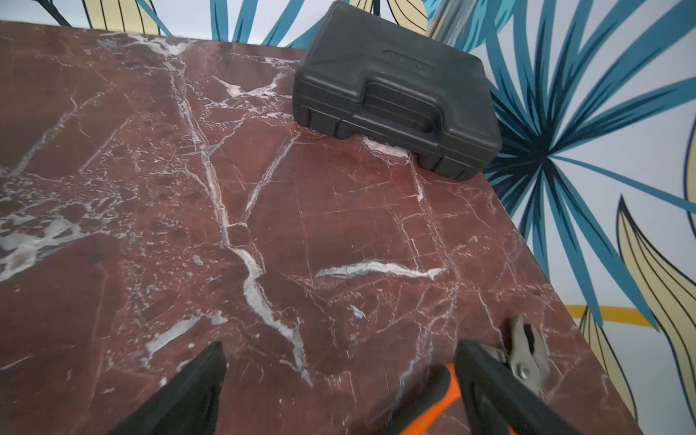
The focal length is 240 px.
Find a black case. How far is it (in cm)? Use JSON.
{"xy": [382, 83], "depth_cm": 26.4}
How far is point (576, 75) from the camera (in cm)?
27.1
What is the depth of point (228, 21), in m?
0.35
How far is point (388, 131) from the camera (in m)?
0.27
